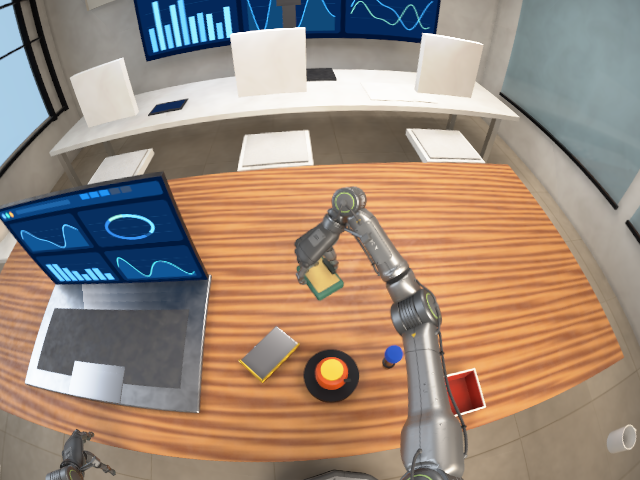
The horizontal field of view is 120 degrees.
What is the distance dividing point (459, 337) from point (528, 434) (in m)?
1.128

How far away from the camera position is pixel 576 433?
1.170 metres

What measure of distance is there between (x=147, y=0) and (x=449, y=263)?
3347 mm

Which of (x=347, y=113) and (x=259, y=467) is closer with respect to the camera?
(x=259, y=467)

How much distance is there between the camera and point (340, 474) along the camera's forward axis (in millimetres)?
1036

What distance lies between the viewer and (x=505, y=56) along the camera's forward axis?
2947 millimetres

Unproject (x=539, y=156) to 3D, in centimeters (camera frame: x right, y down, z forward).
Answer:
(252.7, -96.1, 278.6)

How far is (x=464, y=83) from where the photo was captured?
2.017 m

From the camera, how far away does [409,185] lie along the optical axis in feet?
5.002

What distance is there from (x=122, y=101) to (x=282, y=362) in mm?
2218

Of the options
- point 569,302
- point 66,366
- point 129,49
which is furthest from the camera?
point 129,49

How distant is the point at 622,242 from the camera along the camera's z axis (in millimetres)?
1740

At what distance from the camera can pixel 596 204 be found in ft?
6.676

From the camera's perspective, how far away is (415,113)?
3.773 m

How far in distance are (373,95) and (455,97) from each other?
857 mm

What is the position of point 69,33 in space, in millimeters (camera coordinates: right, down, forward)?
(-3286, -2709, 2360)

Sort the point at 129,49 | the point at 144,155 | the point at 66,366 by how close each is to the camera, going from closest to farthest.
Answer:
1. the point at 66,366
2. the point at 144,155
3. the point at 129,49

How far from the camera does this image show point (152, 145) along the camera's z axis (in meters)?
3.304

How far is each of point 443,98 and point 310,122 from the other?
1.650m

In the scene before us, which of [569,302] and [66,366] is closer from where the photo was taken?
[66,366]

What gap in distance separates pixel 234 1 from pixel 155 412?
3129 millimetres

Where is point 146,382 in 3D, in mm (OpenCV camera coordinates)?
(-581, 477, 830)

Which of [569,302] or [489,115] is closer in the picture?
[569,302]
